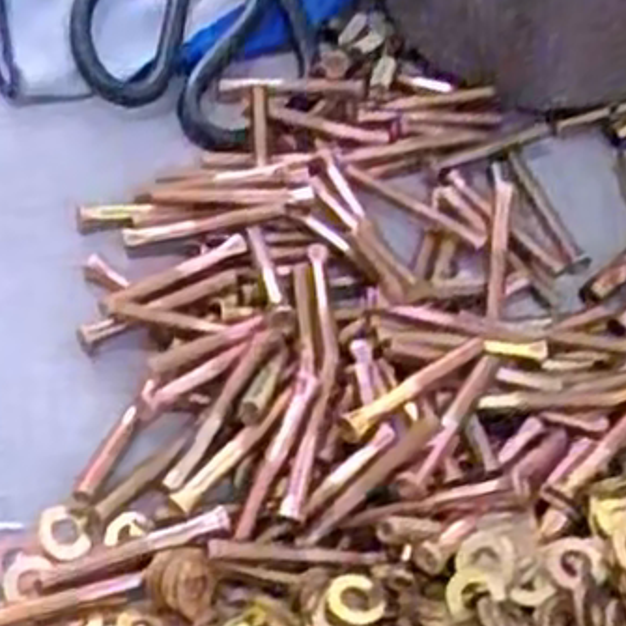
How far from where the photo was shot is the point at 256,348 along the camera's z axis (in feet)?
1.337

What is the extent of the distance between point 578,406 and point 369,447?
7.3cm

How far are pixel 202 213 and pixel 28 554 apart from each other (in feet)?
0.459

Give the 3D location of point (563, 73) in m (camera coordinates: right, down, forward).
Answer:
(0.092, -0.089, 0.493)

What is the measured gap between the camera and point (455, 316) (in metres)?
0.437

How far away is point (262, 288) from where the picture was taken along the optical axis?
0.429 meters

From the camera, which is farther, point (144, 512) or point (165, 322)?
point (165, 322)

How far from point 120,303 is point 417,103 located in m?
0.149

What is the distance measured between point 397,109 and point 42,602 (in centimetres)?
23.4

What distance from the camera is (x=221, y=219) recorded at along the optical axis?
44.5 centimetres

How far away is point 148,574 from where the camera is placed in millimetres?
367

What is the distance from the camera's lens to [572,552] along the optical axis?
0.368 m

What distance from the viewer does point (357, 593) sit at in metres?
0.372

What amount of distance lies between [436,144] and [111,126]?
12.1cm

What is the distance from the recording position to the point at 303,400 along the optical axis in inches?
15.32

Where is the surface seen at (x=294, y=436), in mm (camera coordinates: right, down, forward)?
(-6, 37, 387)

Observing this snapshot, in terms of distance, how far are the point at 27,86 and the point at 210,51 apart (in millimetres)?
75

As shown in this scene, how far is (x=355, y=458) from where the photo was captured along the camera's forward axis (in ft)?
1.271

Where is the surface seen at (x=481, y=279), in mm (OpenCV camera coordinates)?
(58, -12, 458)
